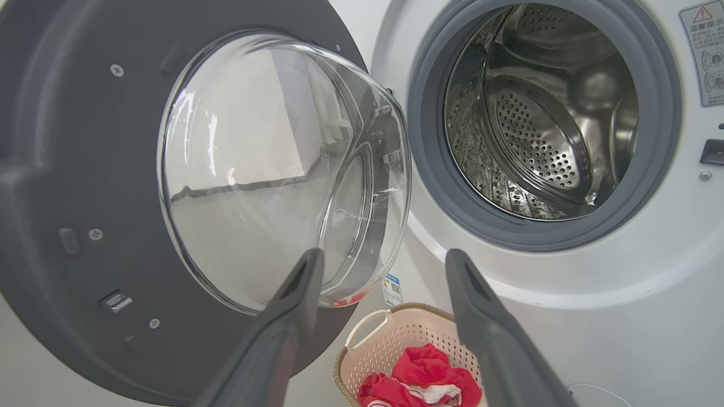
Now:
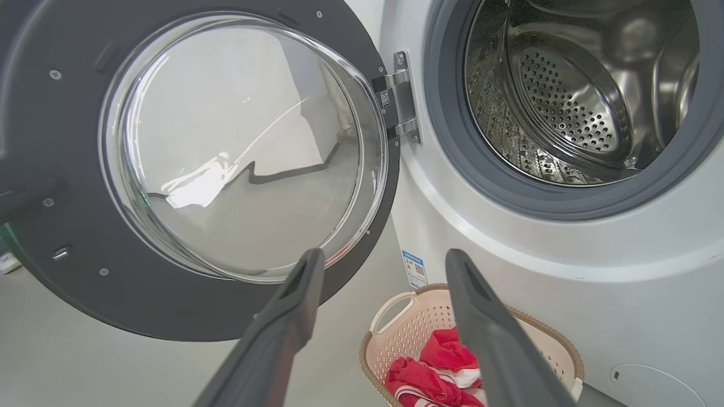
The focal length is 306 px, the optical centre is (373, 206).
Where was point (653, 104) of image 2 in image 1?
[610, 148]
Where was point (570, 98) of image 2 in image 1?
[539, 137]
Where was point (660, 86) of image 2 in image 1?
[617, 133]
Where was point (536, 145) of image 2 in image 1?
[508, 177]
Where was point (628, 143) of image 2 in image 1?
[589, 181]
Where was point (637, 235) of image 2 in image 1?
[588, 267]
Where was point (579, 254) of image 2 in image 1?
[539, 281]
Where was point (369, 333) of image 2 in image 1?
[344, 348]
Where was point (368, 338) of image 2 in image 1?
[344, 353]
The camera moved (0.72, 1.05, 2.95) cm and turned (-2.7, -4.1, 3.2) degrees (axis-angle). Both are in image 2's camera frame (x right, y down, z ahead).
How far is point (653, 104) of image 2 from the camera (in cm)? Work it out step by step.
In image 1: (610, 148)
Lens distortion: too large to triangulate
Estimated depth ≈ 49.2 cm
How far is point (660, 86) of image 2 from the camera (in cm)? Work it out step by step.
In image 1: (617, 133)
Lens distortion: too large to triangulate
Estimated depth ≈ 46.7 cm
